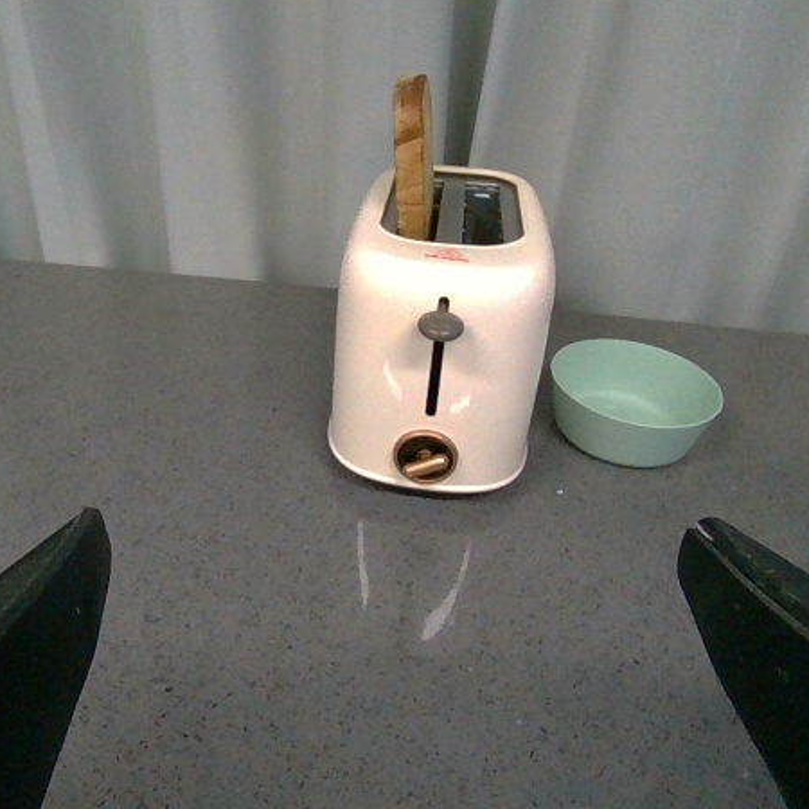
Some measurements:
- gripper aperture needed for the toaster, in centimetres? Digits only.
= 12
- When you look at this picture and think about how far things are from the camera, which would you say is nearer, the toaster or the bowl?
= toaster
